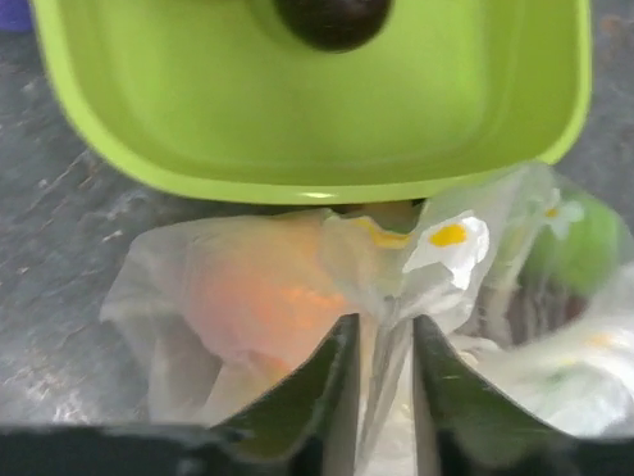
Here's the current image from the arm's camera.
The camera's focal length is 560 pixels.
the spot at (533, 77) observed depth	0.335 m
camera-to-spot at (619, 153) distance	0.407 m
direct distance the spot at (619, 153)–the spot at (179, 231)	0.329 m
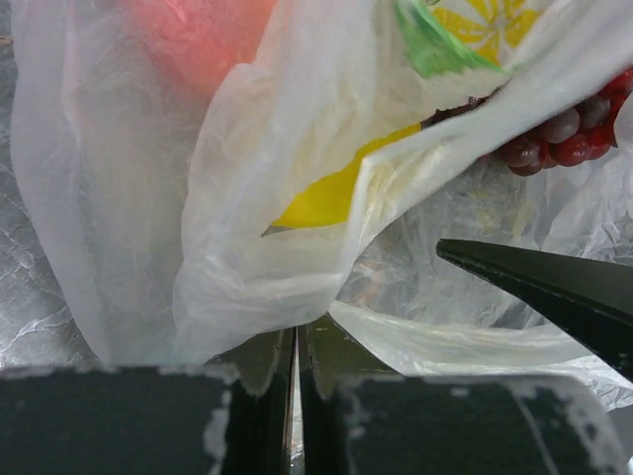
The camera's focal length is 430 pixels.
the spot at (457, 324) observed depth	0.233 m
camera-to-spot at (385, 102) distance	0.135 m
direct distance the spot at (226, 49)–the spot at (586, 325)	0.167 m
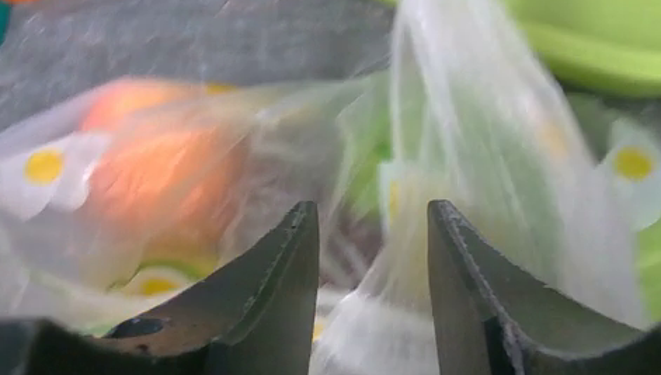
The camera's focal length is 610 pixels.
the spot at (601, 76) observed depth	0.183 m
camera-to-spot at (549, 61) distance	0.183 m
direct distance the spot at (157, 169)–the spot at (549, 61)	0.146 m
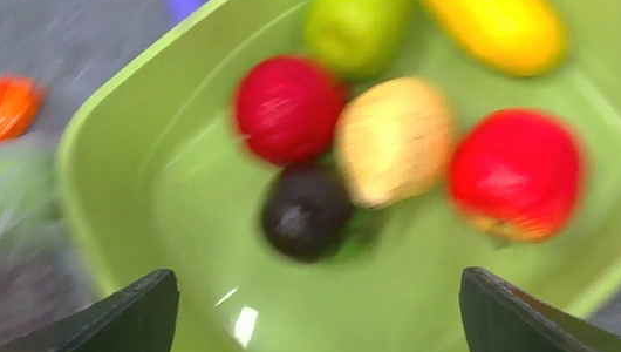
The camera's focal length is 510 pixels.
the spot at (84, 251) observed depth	0.285 m
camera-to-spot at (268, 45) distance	0.376 m
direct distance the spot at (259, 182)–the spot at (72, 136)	0.125 m
